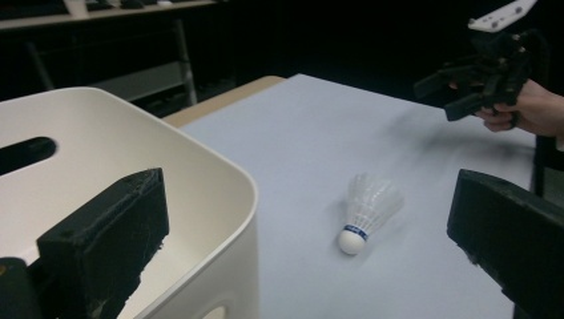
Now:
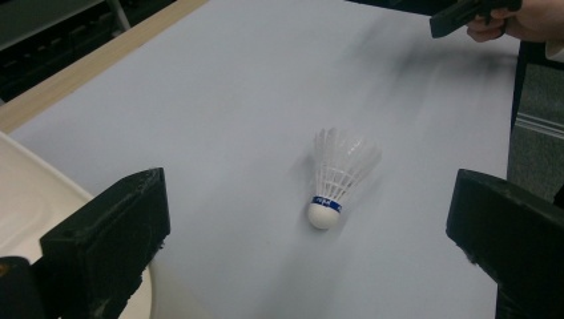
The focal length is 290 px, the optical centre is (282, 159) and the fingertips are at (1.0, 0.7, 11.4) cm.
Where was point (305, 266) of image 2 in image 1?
[333, 282]
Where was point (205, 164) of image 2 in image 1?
[256, 196]
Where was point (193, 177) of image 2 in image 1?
[245, 204]
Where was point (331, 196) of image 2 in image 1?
[360, 225]
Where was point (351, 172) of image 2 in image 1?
[378, 208]
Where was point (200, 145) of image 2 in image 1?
[253, 183]
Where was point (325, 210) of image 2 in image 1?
[353, 236]
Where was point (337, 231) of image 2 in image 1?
[363, 259]
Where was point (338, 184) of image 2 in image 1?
[366, 216]
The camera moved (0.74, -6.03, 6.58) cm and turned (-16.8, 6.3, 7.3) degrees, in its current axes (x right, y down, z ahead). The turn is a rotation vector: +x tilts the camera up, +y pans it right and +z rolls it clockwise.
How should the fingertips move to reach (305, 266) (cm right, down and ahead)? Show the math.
In image 1: (333, 282)
Lens distortion: small
Without the rotation = (333, 282) rotated by (16.8, -6.3, -7.3) degrees = (307, 185)
Parallax in y = 185 − 266 = -81 px
Pixels from centre = 185 − 159 = 26 px
Depth = (focal length × move down − pixels from centre × move ahead) ÷ parallax = (290 × (-6.03) − 26 × 6.58) ÷ (-81) = (-1748.7 − 171.08) ÷ (-81) = -1919.78 ÷ (-81) = 23.7 cm
Right of the camera = (x − centre x) × depth ÷ focal length = (305 − 282) × 23.7 ÷ 290 = 1.9 cm
Down from the camera = (y − centre y) × depth ÷ focal length = (266 − 159) × 23.7 ÷ 290 = 8.7 cm
From the fingertips = (right, down, depth) − fingertips = (1.9, 8.7, 23.7) − (1.0, 0.7, 11.4) = (0.9, 8.0, 12.3) cm
Between the fingers? no
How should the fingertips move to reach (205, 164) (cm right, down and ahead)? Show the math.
In image 1: (256, 196)
Lens distortion: small
Without the rotation = (256, 196) rotated by (16.8, -6.3, -7.3) degrees = (223, 116)
Parallax in y = 116 − 164 = -48 px
Pixels from centre = 116 − 159 = -43 px
Depth = (focal length × move down − pixels from centre × move ahead) ÷ parallax = (290 × (-6.03) − (-43) × 6.58) ÷ (-48) = (-1748.7 − (-282.94)) ÷ (-48) = -1465.76 ÷ (-48) = 30.5 cm
Right of the camera = (x − centre x) × depth ÷ focal length = (205 − 282) × 30.5 ÷ 290 = -8.1 cm
Down from the camera = (y − centre y) × depth ÷ focal length = (164 − 159) × 30.5 ÷ 290 = 0.5 cm
From the fingertips = (right, down, depth) − fingertips = (-8.1, 0.5, 30.5) − (1.0, 0.7, 11.4) = (-9.1, -0.2, 19.1) cm
Between the fingers? no
